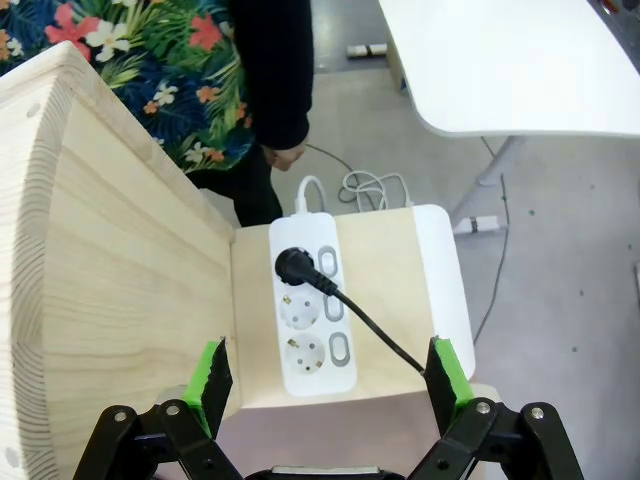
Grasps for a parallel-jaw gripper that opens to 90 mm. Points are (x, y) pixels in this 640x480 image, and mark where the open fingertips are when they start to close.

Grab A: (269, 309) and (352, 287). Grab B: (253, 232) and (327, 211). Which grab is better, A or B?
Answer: A

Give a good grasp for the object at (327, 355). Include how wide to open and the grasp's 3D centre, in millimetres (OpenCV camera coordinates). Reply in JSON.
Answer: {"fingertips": [[269, 313], [352, 289]], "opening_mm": 85, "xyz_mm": [-10, 52, 352]}

